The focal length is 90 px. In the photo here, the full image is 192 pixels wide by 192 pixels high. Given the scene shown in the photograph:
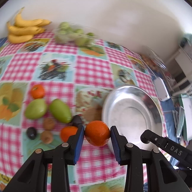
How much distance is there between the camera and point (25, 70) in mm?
202

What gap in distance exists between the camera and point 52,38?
310 millimetres

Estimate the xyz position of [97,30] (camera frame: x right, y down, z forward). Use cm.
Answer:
(0.5, -33.8, 37.5)

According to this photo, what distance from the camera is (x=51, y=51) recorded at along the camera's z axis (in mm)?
265

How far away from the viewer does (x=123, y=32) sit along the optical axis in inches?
15.33

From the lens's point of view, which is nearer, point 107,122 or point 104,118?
point 104,118

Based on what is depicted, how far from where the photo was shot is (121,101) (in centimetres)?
26.3

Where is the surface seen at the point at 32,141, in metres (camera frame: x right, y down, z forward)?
(-0.135, 0.092, 0.137)

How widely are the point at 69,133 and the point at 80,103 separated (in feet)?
0.28

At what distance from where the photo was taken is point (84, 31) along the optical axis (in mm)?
349

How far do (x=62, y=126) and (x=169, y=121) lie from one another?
18.30 inches

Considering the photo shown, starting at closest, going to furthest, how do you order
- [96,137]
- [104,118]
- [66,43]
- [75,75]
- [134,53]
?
[96,137] → [104,118] → [75,75] → [66,43] → [134,53]

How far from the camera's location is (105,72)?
29.9cm

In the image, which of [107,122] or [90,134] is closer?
[90,134]

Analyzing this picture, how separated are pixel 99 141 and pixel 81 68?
0.23 metres

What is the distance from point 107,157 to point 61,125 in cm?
12.9

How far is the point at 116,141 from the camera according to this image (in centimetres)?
8.0
